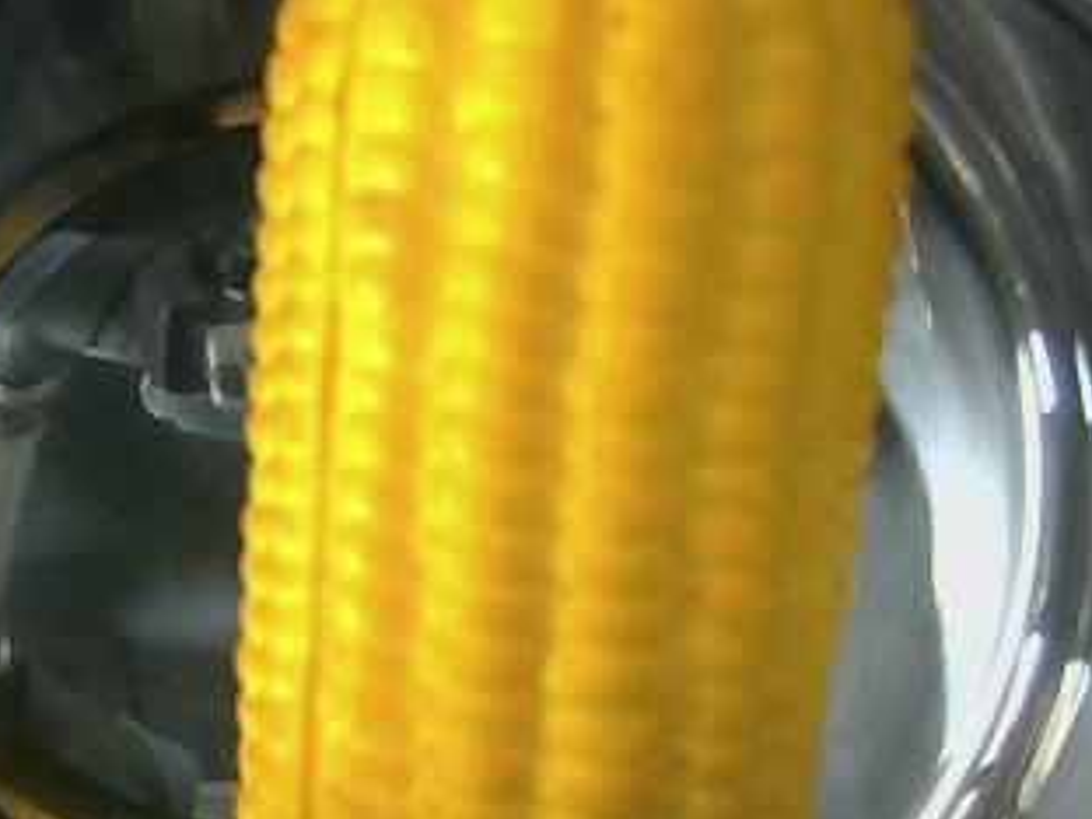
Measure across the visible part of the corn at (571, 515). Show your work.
True span ≈ 4.6 cm
Edges: (249, 502), (854, 528)
Apparent span = √((854 − 249)² + (528 − 502)²) = 606 px
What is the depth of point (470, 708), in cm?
11.9
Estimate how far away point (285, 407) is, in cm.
12.3
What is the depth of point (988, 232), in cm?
18.9
